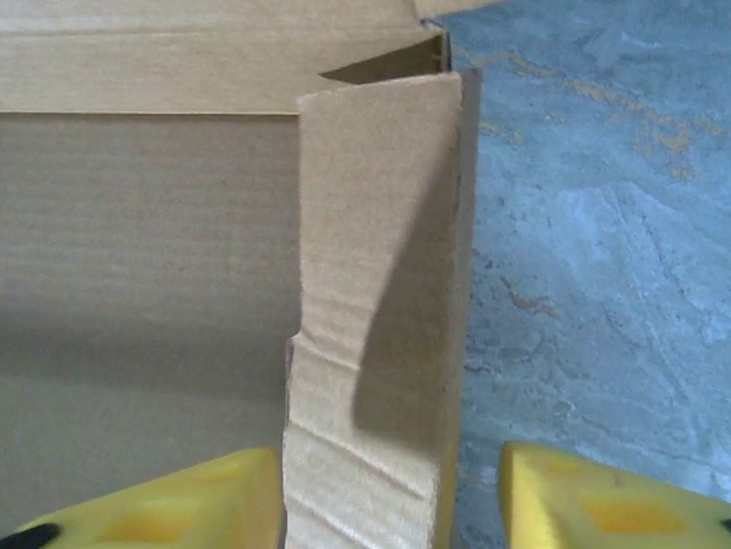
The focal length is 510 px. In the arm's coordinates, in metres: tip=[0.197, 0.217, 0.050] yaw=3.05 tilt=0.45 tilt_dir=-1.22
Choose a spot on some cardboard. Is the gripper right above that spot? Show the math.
Cardboard: at (171, 217)
Where the gripper would land: (394, 461)
Offset right in the picture ≈ -0.066 m
Offset up in the picture ≈ 0.052 m
Picture right, in the arm's axes = (cos(yaw), sin(yaw)) = (cos(3.05), sin(3.05)) = (-0.996, 0.091)
Picture up, in the arm's axes = (-sin(yaw), cos(yaw)) = (-0.091, -0.996)
Move = offset right * picture right + offset up * picture up = -0.066 * (-0.996, 0.091) + 0.052 * (-0.091, -0.996) = (0.061, -0.058) m
New position = tip + move = (0.197, 0.217) + (0.061, -0.058) = (0.258, 0.159) m
Length of the move = sqrt(0.061^2 + (-0.058)^2) = 0.084 m
Lined up (within 0.02 m)? 0.084 >= 0.02, so no
